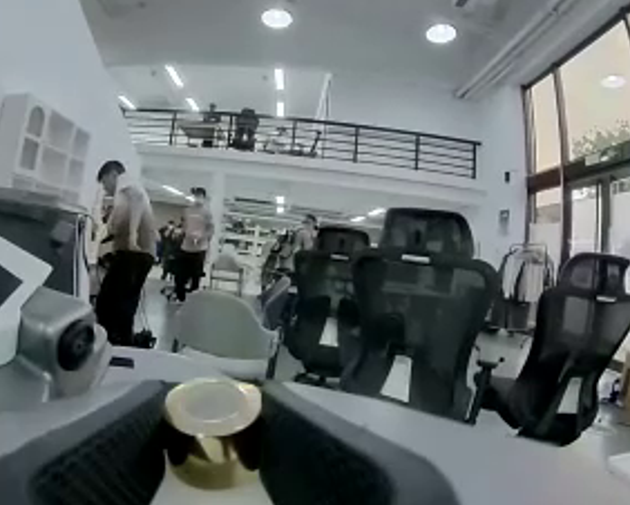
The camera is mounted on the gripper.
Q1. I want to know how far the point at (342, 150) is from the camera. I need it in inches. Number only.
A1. 242

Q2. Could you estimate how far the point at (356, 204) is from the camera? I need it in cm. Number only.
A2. 628

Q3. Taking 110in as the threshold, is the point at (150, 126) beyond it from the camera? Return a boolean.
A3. true

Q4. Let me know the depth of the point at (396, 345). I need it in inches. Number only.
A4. 49

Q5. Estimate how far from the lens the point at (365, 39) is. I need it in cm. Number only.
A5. 563

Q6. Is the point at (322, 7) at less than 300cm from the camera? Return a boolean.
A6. false

